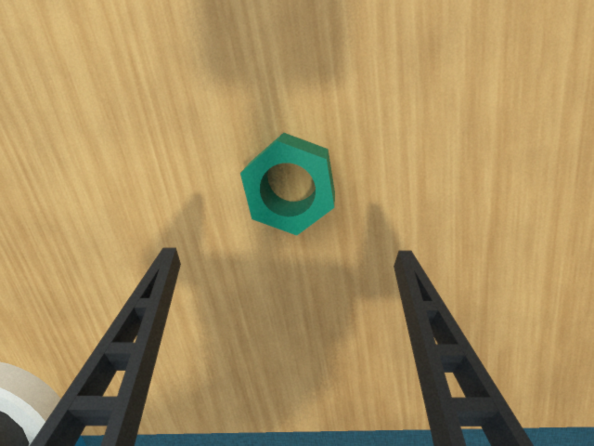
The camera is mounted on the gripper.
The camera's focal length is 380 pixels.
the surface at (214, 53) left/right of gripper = left
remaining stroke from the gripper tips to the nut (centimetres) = 4.3
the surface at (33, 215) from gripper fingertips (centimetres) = 16.1
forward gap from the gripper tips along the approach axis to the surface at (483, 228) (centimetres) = 3.9
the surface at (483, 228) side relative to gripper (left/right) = right
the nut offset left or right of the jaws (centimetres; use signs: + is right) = -0.4
